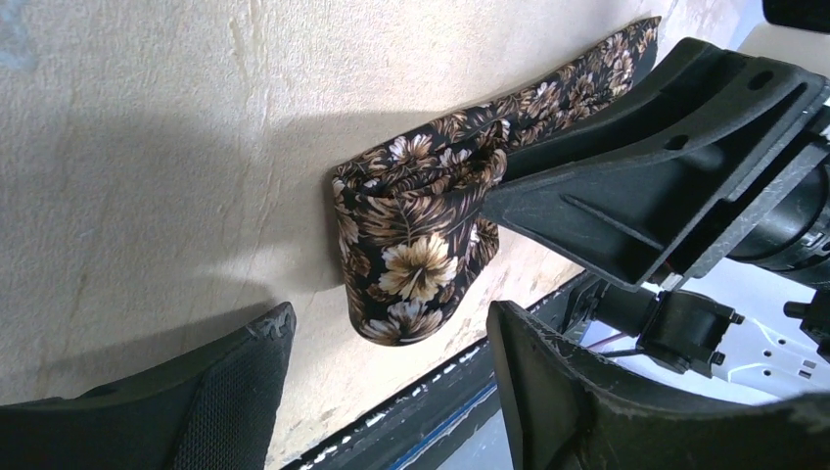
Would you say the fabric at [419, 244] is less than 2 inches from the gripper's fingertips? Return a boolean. true
